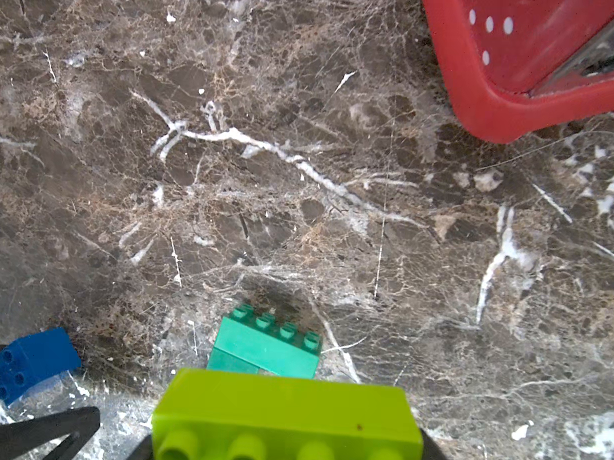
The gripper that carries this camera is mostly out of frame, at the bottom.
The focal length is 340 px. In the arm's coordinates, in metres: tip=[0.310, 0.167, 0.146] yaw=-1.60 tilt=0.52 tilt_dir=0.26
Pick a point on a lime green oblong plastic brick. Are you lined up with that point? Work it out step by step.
Lime green oblong plastic brick: pixel (303, 454)
Spot straight below the gripper: (286, 449)
Gap right in the image ≈ 0.007 m
Gap up in the image ≈ 0.008 m
Image right, in the arm's axes = (cos(yaw), sin(yaw)) = (cos(-1.60), sin(-1.60)) = (-0.029, -1.000)
Image up, in the arm's axes = (-sin(yaw), cos(yaw)) = (1.000, -0.029)
Move = gap right × image right + gap up × image up = 0.007 × (-0.029, -1.000) + 0.008 × (1.000, -0.029) = (0.008, -0.007) m
Target = tip + move = (0.310, 0.167) + (0.008, -0.007) = (0.318, 0.160) m
Distance to move = √(0.008² + (-0.007)²) = 0.011 m
Lined up (within 0.02 m)? 0.011 < 0.02, so yes
